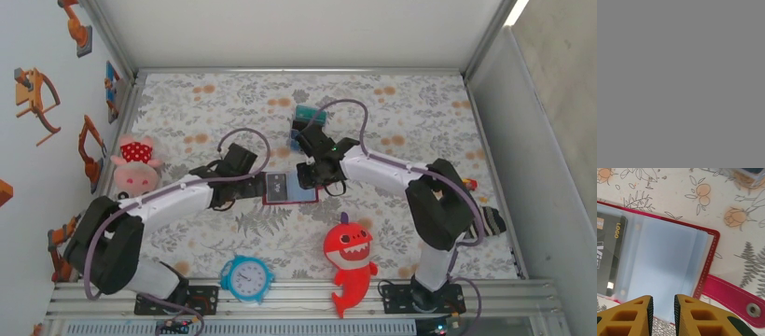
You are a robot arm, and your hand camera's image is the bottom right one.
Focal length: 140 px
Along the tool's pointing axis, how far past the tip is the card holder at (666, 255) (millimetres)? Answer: 56
